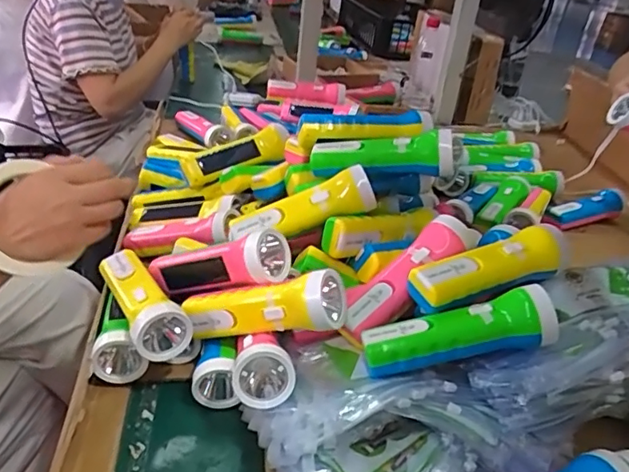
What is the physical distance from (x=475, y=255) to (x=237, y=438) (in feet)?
0.932

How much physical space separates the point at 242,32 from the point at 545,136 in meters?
1.186

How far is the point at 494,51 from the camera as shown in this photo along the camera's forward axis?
1.306 meters

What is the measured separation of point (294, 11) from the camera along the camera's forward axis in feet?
8.368

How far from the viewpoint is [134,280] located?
564 mm

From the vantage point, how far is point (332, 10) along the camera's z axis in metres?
2.565

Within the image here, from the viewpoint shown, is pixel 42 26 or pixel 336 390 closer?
pixel 336 390

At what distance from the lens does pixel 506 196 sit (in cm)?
91.3

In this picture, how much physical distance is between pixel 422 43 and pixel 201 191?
2.940 feet

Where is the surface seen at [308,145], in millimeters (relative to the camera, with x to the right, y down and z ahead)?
(-7, -113, 679)

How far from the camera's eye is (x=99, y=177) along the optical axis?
50.7cm

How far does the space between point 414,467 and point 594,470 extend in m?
0.150

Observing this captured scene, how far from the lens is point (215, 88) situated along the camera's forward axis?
1450 millimetres

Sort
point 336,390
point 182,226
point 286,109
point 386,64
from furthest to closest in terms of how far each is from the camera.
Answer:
point 386,64, point 286,109, point 182,226, point 336,390

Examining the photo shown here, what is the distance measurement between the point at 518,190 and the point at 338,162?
1.395 ft

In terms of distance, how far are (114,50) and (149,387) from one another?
3.217 ft

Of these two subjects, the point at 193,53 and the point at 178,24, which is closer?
the point at 178,24

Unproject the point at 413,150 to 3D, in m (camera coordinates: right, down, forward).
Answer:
(0.112, -0.097, 0.619)

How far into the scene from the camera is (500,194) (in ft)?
3.021

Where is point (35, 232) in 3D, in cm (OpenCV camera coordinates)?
(-24.7, -0.3, 48.4)

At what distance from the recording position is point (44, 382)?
833mm

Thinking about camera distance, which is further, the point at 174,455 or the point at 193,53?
the point at 193,53

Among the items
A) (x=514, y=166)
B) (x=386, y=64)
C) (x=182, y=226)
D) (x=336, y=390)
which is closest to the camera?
(x=336, y=390)
